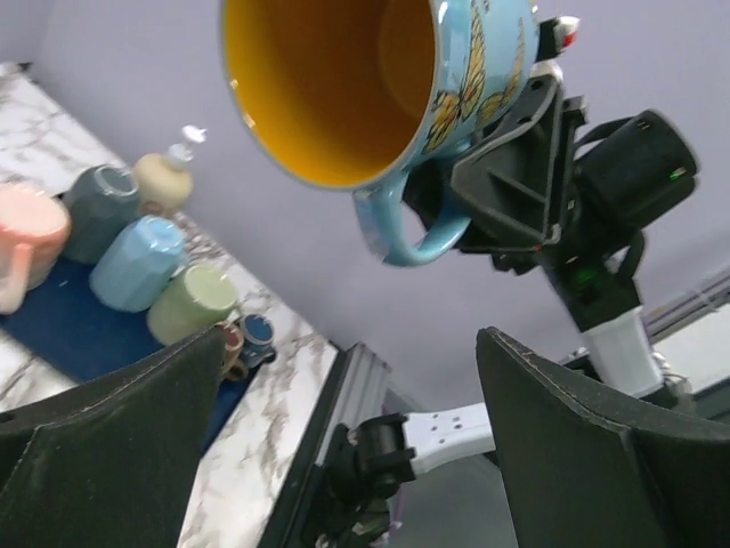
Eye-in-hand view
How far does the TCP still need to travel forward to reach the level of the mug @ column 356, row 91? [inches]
around 4.2 in
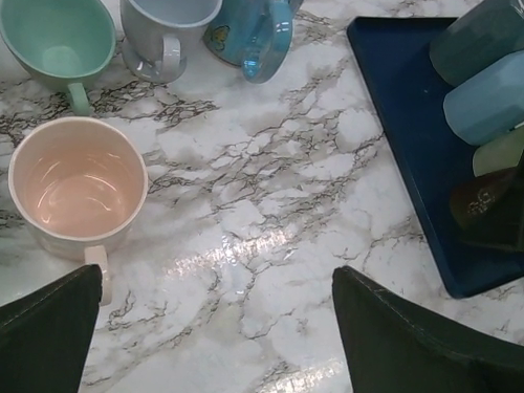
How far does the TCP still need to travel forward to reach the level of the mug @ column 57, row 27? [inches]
around 11.3 in
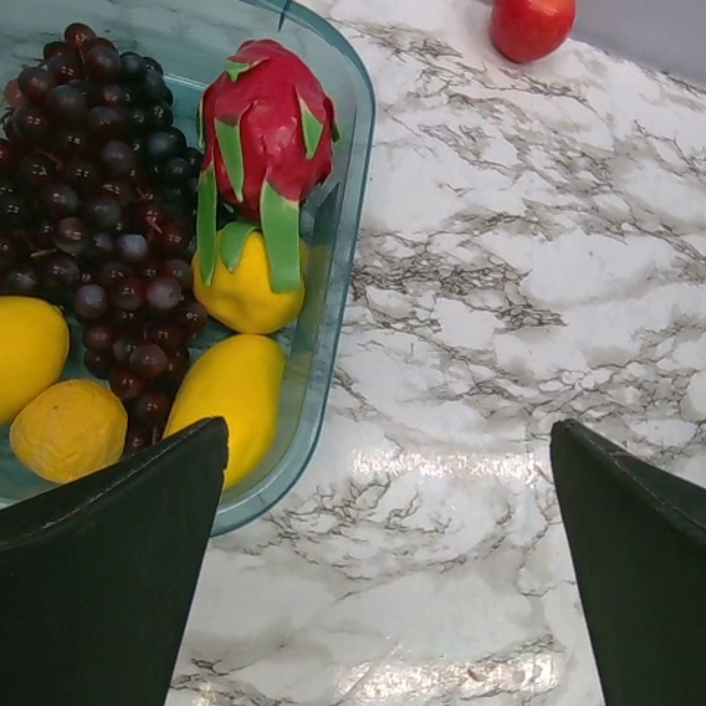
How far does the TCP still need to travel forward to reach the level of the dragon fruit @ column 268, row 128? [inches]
around 10.4 in
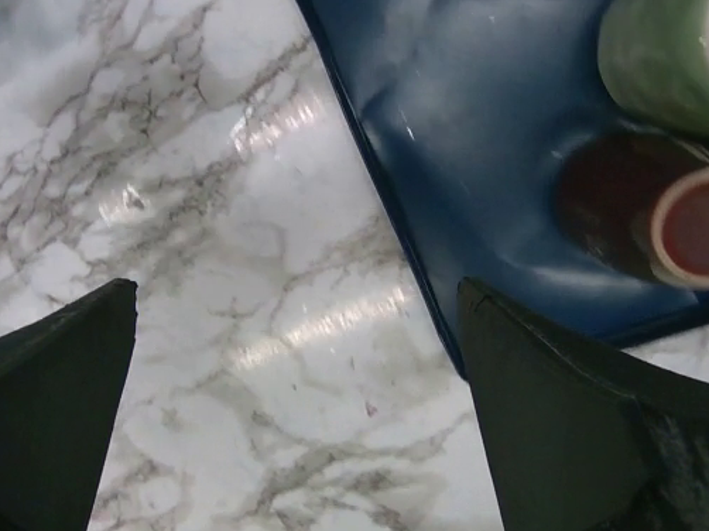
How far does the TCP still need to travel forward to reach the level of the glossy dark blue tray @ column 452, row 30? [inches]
around 6.6 in
